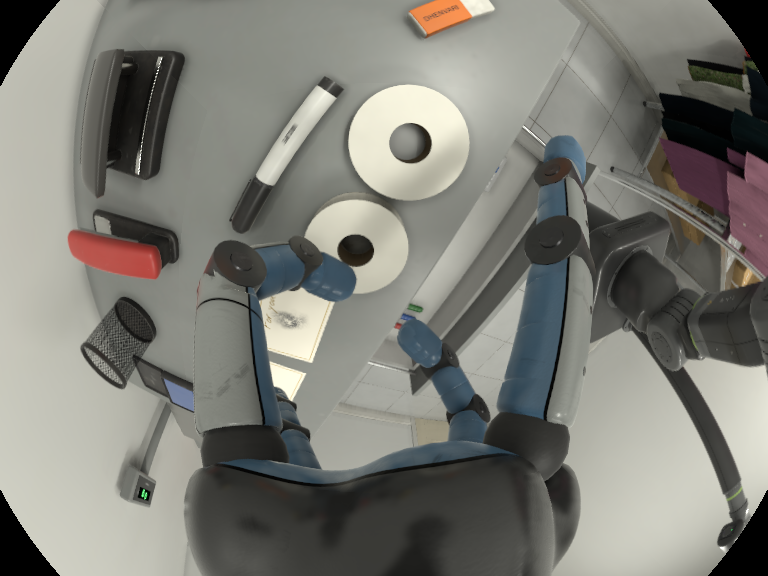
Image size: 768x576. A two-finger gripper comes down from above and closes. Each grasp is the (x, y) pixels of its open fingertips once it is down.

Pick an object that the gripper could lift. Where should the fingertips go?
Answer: [[261, 145], [300, 173]]

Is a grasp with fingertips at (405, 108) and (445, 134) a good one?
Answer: No

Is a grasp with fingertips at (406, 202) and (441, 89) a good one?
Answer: Yes

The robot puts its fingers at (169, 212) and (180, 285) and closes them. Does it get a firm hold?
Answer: No

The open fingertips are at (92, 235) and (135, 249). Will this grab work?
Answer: No

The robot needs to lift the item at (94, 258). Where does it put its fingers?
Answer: [[114, 208], [128, 277]]

